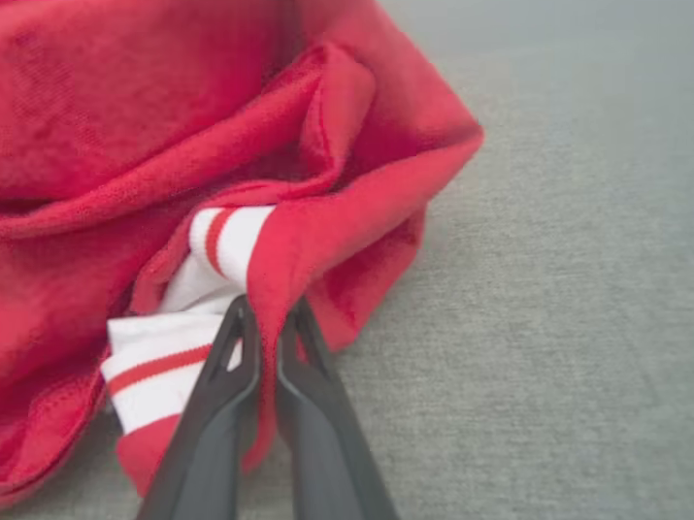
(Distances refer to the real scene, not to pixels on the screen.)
The spot at 389,377 to the spot at 81,191, how far? A rough figure will do.
Between the spot at 389,377 and the spot at 81,191, the distance is 9 cm.

The spot at 478,160 to the spot at 594,167, how far? A rough figure will do.
Between the spot at 478,160 and the spot at 594,167, the distance is 4 cm.

The spot at 641,53 to the spot at 568,254, how far? A rough figure will do.
Between the spot at 641,53 and the spot at 568,254, the distance is 15 cm.

Please report the distance between the lens and the spot at 641,53. A rough figure will do.
The spot at 641,53 appears at a camera distance of 25 cm.

So how far away from us is the spot at 568,254 in this picture? A rough figure will do.
From where the picture was taken, the spot at 568,254 is about 15 cm away.

